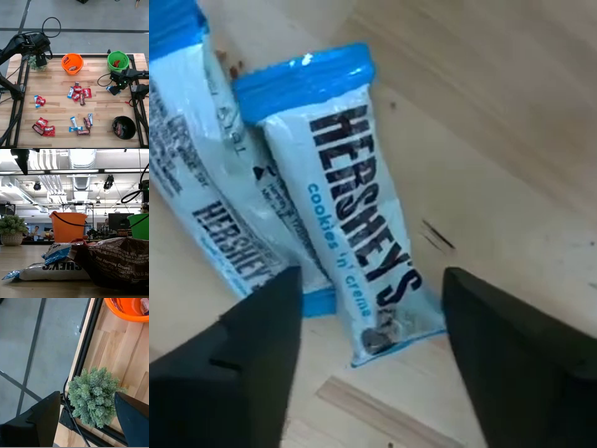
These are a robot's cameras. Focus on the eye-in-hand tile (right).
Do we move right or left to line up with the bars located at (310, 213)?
left
